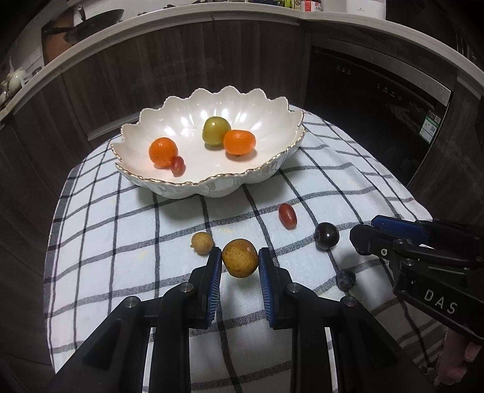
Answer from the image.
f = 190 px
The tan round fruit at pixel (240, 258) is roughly 2 cm across.
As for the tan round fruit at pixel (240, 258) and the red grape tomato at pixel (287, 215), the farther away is the red grape tomato.
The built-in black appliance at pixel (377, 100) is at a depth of 38 cm.
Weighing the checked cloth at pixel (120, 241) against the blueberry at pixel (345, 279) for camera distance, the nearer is the blueberry.
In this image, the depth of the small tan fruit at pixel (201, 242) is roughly 17 cm.
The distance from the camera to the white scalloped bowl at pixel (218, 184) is 17 cm.
